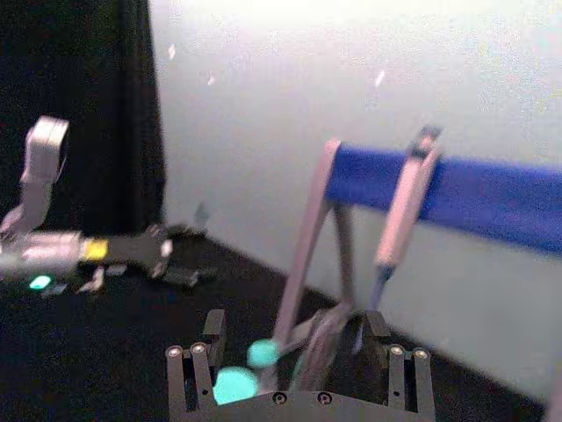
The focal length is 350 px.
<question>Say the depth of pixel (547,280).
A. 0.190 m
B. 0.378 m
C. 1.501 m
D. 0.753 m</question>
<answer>B. 0.378 m</answer>
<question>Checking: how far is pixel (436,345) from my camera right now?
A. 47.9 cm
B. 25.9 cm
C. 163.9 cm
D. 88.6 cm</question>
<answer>A. 47.9 cm</answer>
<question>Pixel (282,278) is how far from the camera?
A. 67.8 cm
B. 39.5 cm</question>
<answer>A. 67.8 cm</answer>
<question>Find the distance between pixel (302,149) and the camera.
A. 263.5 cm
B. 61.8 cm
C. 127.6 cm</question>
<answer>B. 61.8 cm</answer>
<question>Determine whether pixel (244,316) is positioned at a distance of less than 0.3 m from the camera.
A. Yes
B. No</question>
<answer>B. No</answer>
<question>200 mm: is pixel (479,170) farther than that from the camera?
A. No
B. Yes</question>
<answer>B. Yes</answer>
